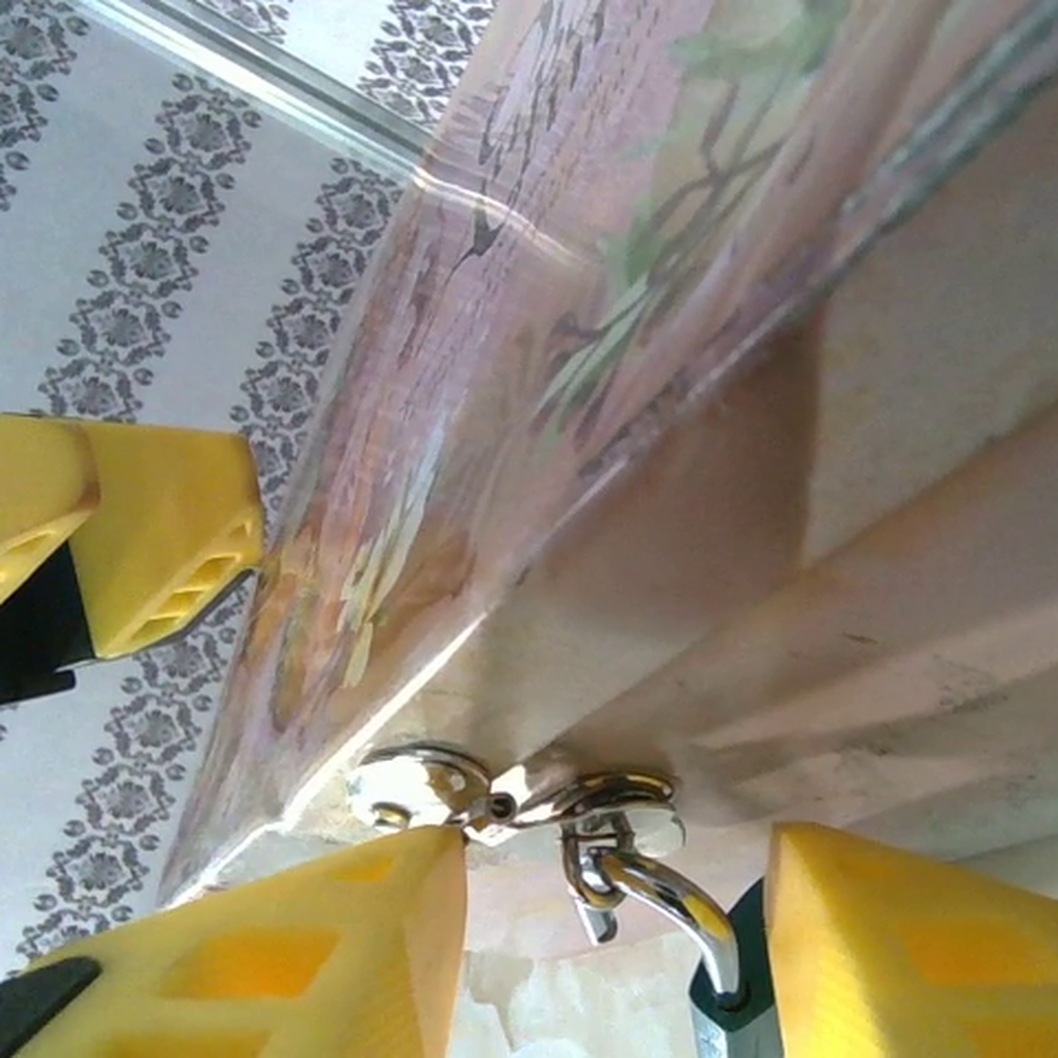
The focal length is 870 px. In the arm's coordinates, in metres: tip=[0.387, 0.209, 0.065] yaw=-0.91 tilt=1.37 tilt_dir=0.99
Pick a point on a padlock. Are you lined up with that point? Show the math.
Padlock: at (677, 900)
Where the gripper would land if lowered straight down: (685, 882)
Error right in the image ≈ -0.004 m
Error up in the image ≈ -0.001 m
Image right, in the arm's axes = (cos(yaw), sin(yaw)) = (cos(-0.91), sin(-0.91)) = (0.614, -0.790)
Image up, in the arm's axes = (-sin(yaw), cos(yaw)) = (0.790, 0.614)
Move = error right * image right + error up * image up = -0.004 * (0.614, -0.790) + (-0.001) * (0.790, 0.614) = (-0.003, 0.003) m
Target = tip + move = (0.387, 0.209) + (-0.003, 0.003) = (0.384, 0.212) m
Length of the move = sqrt((-0.003)^2 + 0.003^2) = 0.004 m
Lined up (within 0.02 m)? 0.004 < 0.02, so yes
